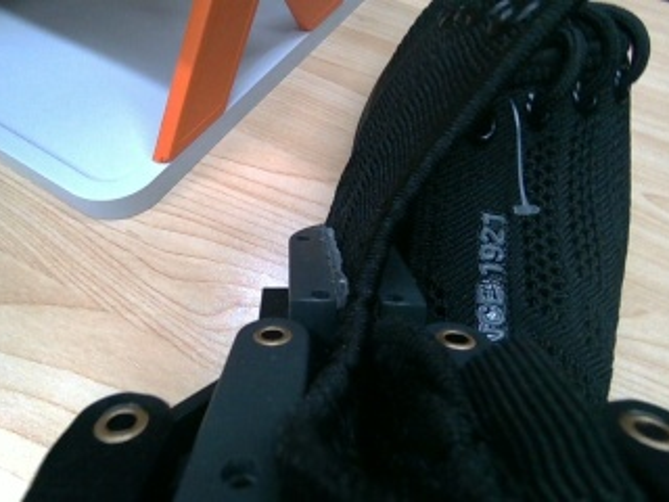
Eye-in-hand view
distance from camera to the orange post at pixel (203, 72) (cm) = 16
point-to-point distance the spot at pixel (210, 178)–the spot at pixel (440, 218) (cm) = 10
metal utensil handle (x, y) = Not in this picture
